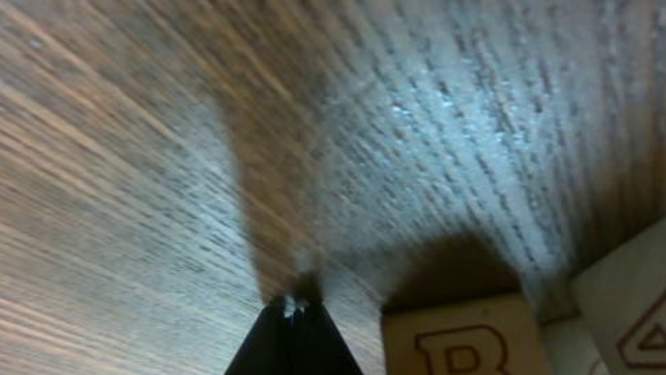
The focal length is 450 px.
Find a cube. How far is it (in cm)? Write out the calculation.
Location: (469, 368)
Edges: (389, 374), (544, 355)
Size in the image = sqrt((544 - 389)^2 + (374 - 355)^2) = 156 px
Physical size ≈ 2.8 cm
Distance = focal length * physical size / size in the image = 450 * 2.8 / 156 = 8.1 cm
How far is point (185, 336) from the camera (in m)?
0.110
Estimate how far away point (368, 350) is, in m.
0.121
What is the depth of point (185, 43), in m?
0.043
